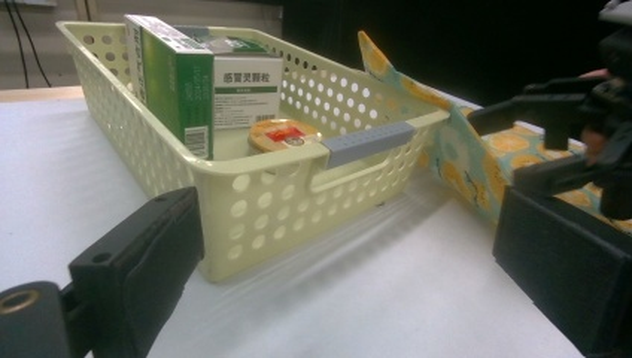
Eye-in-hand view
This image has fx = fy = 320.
Q: Which of the point at (x=517, y=312) and the point at (x=330, y=325) is at the front, depth-wise?
A: The point at (x=330, y=325)
Q: Estimate how far from the lens the point at (x=437, y=251) is. In inches, please.
A: 9.5 in
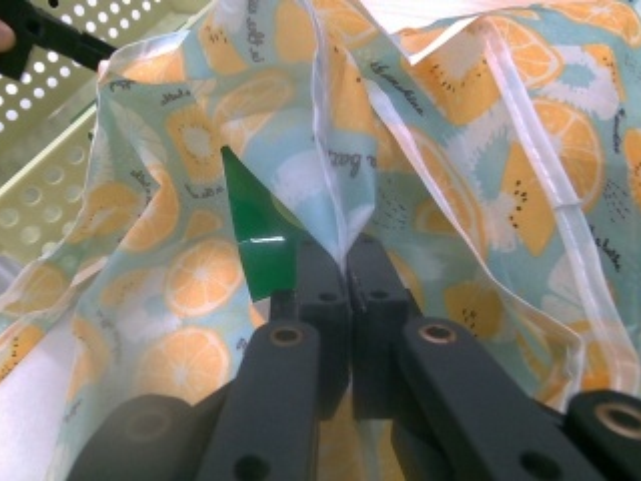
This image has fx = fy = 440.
Q: Which of the point at (x=23, y=173) and the point at (x=319, y=263) is at the front, depth-wise?
A: The point at (x=319, y=263)
Q: Estimate how far from the lens the point at (x=29, y=239) is. In inches, please.
A: 8.5 in
